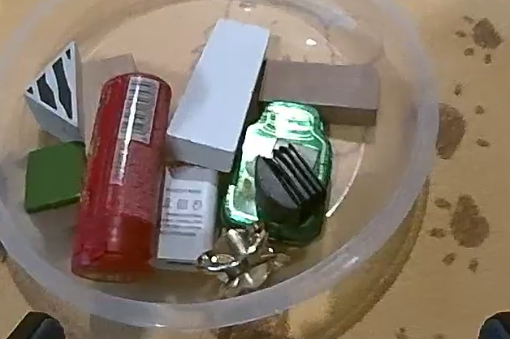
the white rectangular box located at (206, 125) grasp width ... 3.0 centimeters
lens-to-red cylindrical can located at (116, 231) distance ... 18.2 centimeters
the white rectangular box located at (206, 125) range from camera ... 21.0 centimeters
